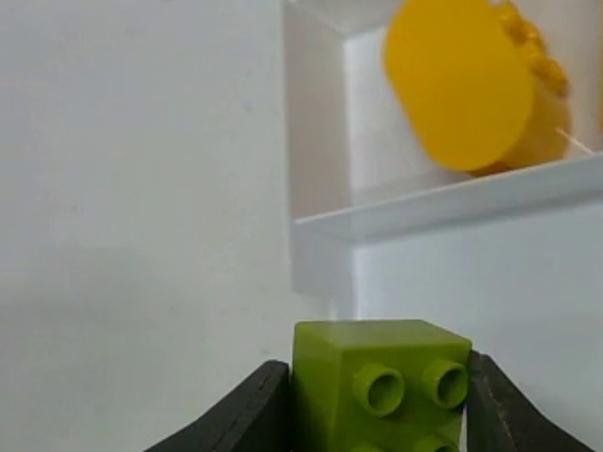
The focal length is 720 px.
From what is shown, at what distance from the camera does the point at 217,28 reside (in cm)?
33.2

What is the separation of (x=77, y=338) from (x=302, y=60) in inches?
7.38

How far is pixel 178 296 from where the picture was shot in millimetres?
320

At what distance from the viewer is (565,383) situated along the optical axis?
20.3cm

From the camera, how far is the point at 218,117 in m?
0.322

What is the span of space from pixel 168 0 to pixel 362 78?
0.129 metres

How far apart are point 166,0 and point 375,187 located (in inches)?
6.32

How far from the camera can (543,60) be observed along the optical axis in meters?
0.199

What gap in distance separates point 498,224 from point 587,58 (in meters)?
0.058

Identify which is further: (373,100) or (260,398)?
(373,100)

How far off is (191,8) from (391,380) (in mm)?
261

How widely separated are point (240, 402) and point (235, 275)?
185 millimetres

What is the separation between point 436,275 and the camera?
237 millimetres

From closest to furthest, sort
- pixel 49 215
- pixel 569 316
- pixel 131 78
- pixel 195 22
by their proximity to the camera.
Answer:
pixel 569 316
pixel 195 22
pixel 131 78
pixel 49 215

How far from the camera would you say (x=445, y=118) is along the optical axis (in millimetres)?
208

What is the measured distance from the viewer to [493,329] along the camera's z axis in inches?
8.70

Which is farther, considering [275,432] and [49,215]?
[49,215]

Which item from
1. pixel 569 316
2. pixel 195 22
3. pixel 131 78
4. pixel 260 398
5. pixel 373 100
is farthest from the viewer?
pixel 131 78

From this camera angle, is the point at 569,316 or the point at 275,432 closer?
the point at 275,432

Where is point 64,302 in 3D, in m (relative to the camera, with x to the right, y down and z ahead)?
(-0.116, 0.039, 0.373)

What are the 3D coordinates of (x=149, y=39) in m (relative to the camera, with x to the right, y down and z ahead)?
(-0.070, -0.088, 0.361)

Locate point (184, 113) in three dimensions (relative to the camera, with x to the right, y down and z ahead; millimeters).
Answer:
(-51, -50, 336)

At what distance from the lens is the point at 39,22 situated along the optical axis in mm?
427
